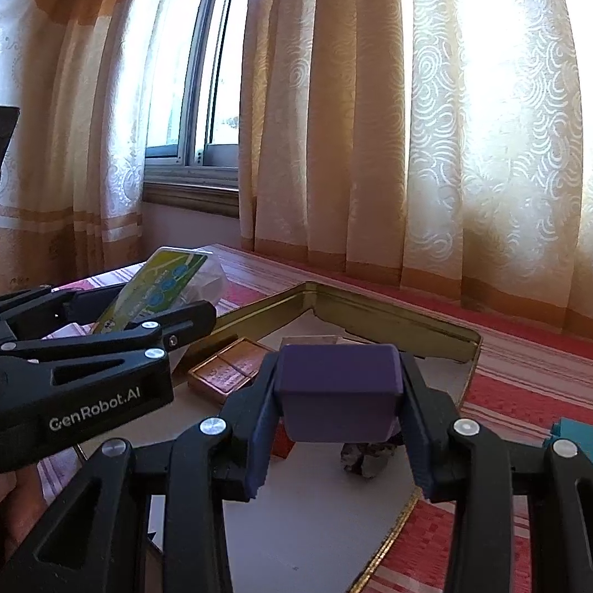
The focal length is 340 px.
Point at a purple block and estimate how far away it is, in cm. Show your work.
Location: (337, 393)
Edge pixels: (275, 393), (402, 393)
Size in pixels = 402 - 275 = 127 px
Actual size ≈ 3.7 cm
Distance from the camera = focal length * actual size / size in pixels = 340 * 3.7 / 127 = 9.9 cm
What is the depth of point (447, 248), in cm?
45.4
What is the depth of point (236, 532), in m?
0.14
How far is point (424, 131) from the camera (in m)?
0.41
